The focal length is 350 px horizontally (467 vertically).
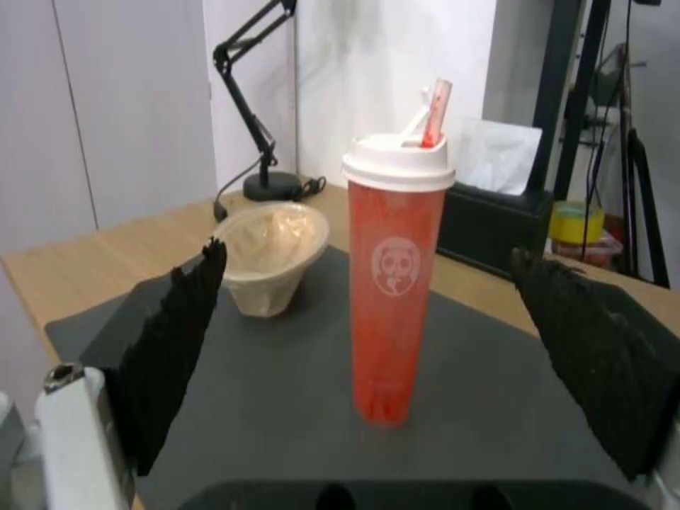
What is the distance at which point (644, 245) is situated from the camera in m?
2.159

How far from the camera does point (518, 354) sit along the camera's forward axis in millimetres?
396

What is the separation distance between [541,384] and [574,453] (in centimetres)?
6.9

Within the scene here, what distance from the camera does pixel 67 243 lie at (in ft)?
1.923

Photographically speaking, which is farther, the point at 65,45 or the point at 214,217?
the point at 65,45

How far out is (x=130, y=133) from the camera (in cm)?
103.1

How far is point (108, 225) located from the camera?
103.8cm

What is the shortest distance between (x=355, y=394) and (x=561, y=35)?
683 mm

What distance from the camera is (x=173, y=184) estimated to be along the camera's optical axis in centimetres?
116.3

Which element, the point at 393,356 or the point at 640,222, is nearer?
the point at 393,356

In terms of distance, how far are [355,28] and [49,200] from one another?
87.8 centimetres

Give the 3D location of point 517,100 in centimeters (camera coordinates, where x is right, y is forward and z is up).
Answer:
(42.8, 82.4, 27.7)

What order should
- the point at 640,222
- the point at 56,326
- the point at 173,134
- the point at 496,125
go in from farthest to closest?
the point at 640,222 > the point at 173,134 > the point at 496,125 > the point at 56,326

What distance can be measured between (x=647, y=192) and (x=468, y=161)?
68.76 inches

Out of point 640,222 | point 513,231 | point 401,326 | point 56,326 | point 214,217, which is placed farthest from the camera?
point 640,222

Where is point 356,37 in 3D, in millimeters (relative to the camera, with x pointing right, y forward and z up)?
(40, 839, 398)

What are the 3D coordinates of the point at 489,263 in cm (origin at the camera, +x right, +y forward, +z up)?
(24.3, 56.0, -1.2)

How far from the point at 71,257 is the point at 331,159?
621 millimetres

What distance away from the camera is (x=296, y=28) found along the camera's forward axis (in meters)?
0.947

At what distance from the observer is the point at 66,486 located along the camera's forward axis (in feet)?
0.174

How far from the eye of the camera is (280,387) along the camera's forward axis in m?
0.346

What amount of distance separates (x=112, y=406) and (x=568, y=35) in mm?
838

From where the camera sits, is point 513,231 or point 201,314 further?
point 513,231
